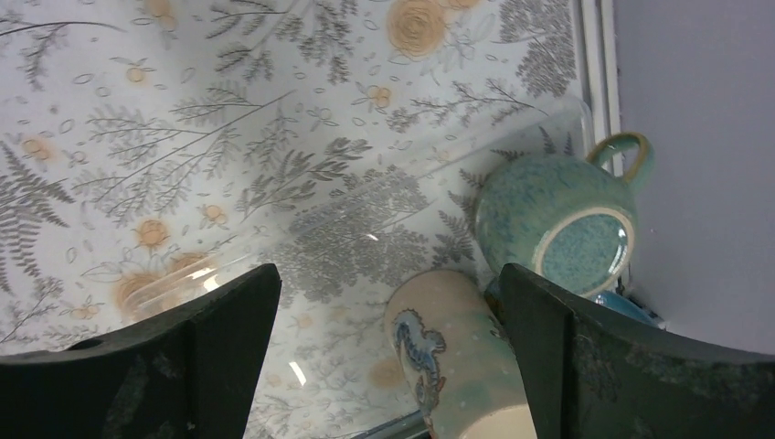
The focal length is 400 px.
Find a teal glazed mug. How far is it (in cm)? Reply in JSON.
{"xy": [556, 226], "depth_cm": 24.5}
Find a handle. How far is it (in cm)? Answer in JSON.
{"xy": [622, 142], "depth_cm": 29.0}
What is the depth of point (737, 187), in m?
0.31
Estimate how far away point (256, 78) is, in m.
0.26
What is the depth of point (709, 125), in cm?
30.6
